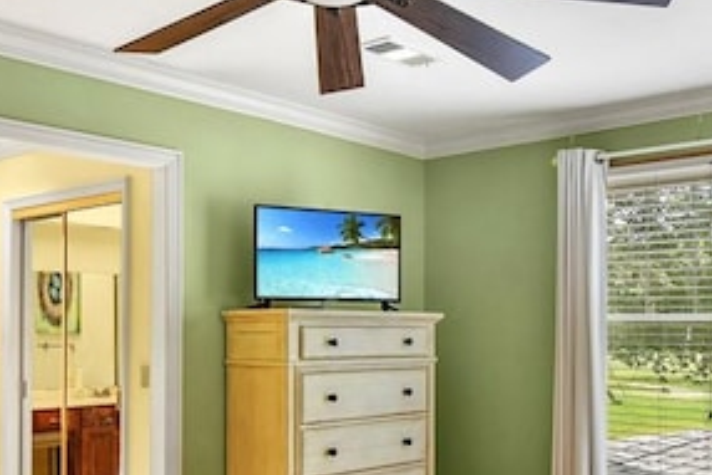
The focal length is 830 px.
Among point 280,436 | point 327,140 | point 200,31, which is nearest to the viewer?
point 200,31

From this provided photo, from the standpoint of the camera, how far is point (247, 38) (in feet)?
11.0

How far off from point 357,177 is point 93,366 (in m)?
2.10

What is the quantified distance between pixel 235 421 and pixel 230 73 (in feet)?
5.24

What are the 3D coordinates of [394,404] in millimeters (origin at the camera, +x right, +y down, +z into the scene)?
(194, 840, 4087)

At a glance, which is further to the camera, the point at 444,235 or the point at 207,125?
the point at 444,235

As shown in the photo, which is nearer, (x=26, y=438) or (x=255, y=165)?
(x=255, y=165)

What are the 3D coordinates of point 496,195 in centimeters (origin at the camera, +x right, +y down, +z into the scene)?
(81, -23, 481)

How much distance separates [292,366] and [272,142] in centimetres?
125

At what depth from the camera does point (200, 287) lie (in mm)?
3946

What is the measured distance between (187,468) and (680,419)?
2397 millimetres

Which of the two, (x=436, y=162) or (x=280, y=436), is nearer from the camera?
(x=280, y=436)

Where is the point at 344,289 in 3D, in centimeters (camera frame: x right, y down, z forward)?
(-5, 27, 421)

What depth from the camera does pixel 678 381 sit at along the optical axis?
399cm

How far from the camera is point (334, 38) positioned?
2331mm

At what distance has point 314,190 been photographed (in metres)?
4.52

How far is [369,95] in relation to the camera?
418 cm

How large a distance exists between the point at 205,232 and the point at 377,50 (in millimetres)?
1196

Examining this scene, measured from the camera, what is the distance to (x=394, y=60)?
3.60m

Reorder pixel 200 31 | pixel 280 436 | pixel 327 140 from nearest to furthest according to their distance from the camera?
pixel 200 31
pixel 280 436
pixel 327 140

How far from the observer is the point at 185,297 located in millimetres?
3880

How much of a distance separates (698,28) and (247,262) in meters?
2.24

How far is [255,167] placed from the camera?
167 inches
